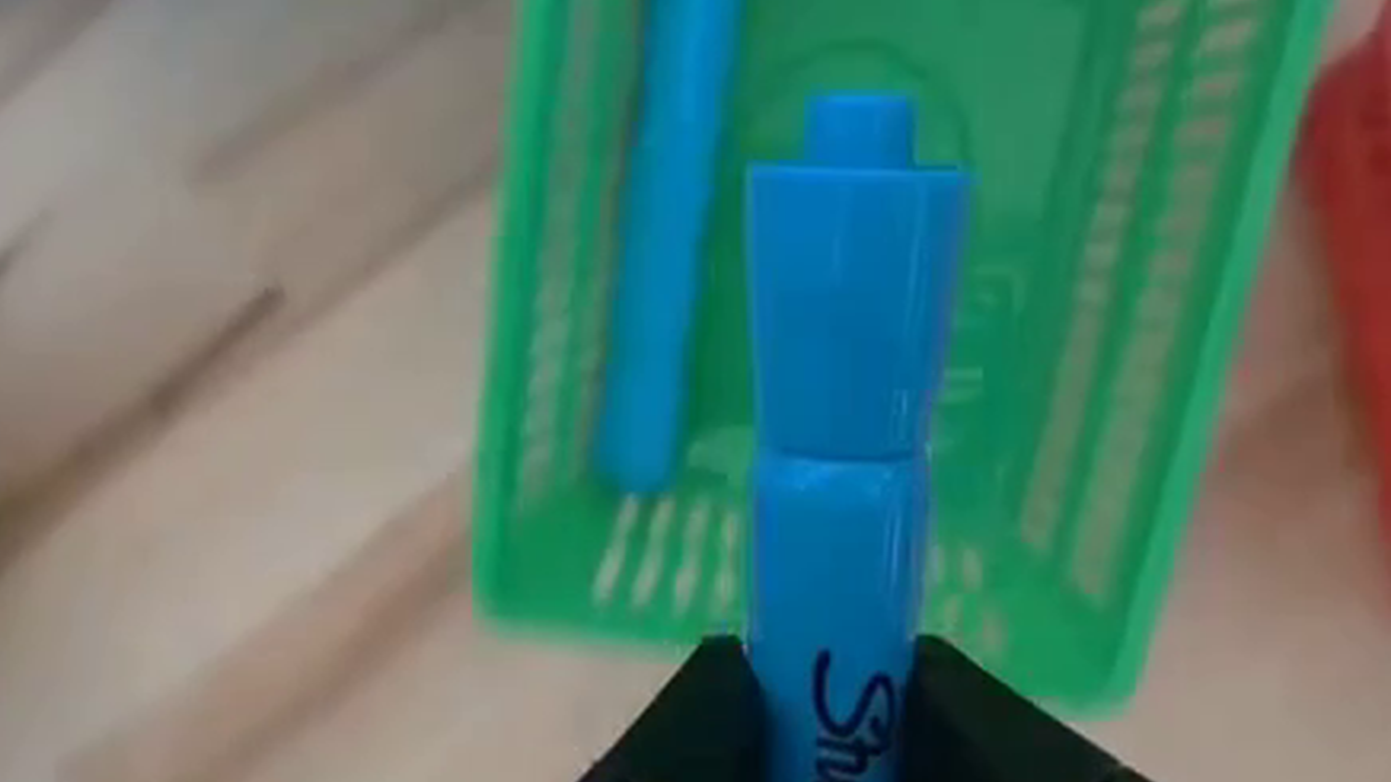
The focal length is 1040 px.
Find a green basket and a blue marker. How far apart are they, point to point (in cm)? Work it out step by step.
Green basket: at (1099, 52), depth: about 19.7 cm
Blue marker: at (697, 116), depth: about 18.9 cm
Offset in the image plane: about 7.8 cm
Depth offset = 19.7 - 18.9 = 0.8 cm
Total distance = sqrt(offset in the image plane^2 + depth offset^2) = sqrt(7.8^2 + 0.8^2) = 7.8 cm
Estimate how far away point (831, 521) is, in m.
0.087
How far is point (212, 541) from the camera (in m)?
0.231
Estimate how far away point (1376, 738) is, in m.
0.238
